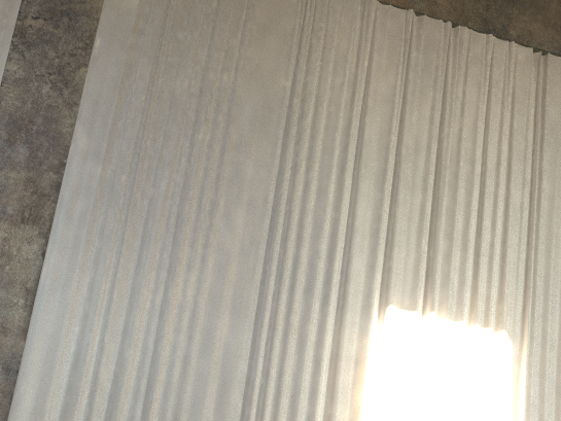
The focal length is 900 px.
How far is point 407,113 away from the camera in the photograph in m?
12.3

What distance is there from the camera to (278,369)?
417 inches

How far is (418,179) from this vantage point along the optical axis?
1202 cm

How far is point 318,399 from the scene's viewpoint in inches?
415

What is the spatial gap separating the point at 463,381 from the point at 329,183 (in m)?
3.00

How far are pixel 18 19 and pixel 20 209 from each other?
8.03 ft

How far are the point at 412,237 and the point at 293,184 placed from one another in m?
1.69

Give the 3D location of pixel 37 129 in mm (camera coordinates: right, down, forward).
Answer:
(-2893, -961, 10829)

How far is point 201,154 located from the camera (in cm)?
1114

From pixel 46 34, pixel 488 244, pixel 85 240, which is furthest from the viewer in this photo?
pixel 488 244

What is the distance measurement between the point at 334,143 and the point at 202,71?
190cm

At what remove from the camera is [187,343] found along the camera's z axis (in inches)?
407

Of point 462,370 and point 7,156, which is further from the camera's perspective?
point 462,370

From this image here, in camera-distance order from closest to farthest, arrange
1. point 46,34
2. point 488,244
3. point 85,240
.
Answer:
point 85,240
point 46,34
point 488,244

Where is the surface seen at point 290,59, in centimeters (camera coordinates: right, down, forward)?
(13, -194, 1201)

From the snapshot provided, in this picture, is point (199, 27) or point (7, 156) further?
point (199, 27)

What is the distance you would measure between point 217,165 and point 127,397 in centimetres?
309

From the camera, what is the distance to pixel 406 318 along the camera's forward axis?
11295mm

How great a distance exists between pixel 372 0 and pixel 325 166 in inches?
101

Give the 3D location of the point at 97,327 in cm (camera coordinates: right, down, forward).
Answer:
(-206, 132, 1005)

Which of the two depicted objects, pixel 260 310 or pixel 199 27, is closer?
pixel 260 310

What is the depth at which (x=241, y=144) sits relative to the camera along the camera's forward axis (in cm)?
1139

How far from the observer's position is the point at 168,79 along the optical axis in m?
11.4
